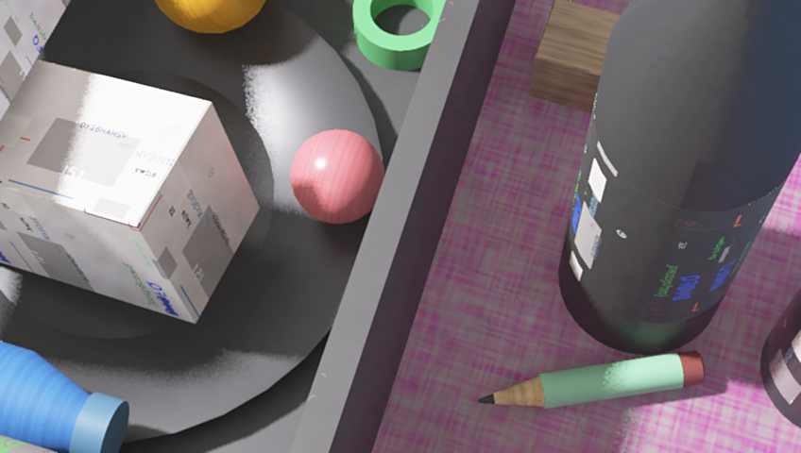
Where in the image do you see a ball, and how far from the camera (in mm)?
[337,176], 579 mm

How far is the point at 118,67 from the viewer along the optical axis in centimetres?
66.3

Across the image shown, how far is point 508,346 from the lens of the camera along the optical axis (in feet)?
1.980

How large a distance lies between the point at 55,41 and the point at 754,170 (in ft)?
1.231

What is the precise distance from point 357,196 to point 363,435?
0.355ft

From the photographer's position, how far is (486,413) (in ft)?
1.936

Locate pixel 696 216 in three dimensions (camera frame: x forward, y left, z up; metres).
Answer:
(0.468, -0.105, 0.004)

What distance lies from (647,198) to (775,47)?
0.084 meters

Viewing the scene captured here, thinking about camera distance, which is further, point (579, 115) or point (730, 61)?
point (579, 115)

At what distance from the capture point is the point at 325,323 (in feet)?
1.936

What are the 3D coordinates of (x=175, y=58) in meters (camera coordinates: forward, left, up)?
(0.662, 0.113, 0.084)

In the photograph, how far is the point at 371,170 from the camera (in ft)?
1.923

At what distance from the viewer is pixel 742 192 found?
17.87 inches

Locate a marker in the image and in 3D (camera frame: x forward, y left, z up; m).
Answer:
[605, 381], at (0.580, -0.090, -0.068)

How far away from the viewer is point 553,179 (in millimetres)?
639

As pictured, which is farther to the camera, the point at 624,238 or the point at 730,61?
the point at 624,238

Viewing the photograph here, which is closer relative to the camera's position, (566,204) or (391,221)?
(391,221)

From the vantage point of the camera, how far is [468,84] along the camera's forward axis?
1.906 feet

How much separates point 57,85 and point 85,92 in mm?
14
